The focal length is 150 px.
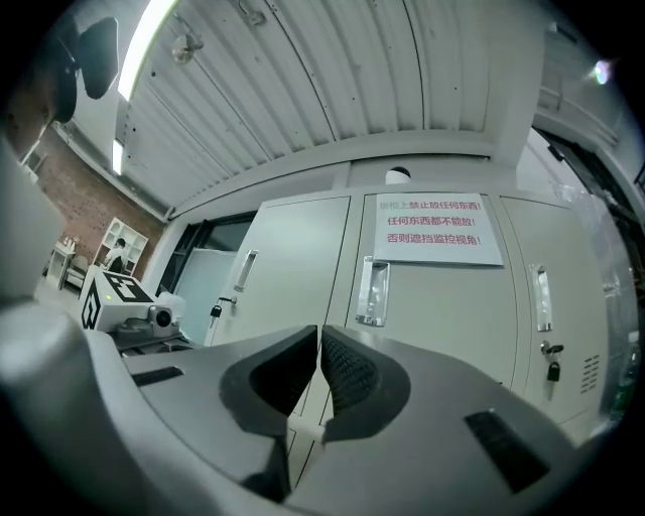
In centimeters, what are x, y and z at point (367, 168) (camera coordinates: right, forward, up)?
(36.5, 103.9, 64.8)

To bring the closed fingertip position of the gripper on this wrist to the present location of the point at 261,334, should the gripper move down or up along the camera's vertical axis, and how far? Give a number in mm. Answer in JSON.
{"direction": "down", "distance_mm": 96}

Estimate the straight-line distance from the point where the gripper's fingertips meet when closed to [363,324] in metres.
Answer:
0.128

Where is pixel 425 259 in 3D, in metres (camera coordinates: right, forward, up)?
(0.162, 0.204, -0.008)

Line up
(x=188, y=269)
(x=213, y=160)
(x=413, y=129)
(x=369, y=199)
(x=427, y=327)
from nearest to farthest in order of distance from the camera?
(x=427, y=327), (x=369, y=199), (x=413, y=129), (x=213, y=160), (x=188, y=269)

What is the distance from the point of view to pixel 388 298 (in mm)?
205

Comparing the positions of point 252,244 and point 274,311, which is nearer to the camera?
point 274,311

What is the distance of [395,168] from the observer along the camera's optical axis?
34.3 cm

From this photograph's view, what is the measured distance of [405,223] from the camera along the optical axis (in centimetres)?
24.4

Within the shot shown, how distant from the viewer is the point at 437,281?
0.611 feet

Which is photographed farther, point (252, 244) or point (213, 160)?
point (213, 160)

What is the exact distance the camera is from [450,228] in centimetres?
20.7

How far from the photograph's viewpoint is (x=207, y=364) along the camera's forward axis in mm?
45

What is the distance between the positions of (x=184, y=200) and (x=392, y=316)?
13.134ft

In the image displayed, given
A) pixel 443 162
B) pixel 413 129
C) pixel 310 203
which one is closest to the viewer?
pixel 310 203

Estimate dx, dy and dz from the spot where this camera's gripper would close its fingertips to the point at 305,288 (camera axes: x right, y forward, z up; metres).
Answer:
(-0.017, 0.158, -0.008)

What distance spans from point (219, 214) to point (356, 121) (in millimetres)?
2341

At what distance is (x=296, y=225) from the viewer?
349 mm

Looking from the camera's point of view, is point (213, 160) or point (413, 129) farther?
point (213, 160)

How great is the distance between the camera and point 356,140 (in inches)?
41.23

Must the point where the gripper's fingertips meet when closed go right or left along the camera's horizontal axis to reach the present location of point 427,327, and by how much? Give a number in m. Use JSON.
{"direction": "right", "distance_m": 0.152}

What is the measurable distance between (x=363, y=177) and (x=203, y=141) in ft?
6.036

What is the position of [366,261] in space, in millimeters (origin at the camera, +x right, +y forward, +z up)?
(78, 245, -12)

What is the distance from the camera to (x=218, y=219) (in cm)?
235.2

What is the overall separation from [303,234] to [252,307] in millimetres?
189

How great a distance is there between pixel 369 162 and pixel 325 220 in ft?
3.455

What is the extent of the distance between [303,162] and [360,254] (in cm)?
127.2
